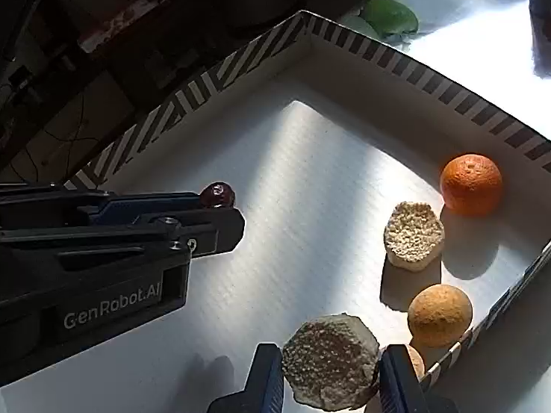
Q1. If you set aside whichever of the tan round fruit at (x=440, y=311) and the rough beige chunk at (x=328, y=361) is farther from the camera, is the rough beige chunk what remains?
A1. Yes.

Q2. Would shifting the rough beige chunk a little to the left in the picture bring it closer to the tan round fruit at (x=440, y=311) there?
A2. No.

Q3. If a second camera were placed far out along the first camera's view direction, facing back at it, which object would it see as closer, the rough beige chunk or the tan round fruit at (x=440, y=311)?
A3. The tan round fruit.

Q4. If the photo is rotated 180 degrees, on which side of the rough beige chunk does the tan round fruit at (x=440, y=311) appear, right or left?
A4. Left.

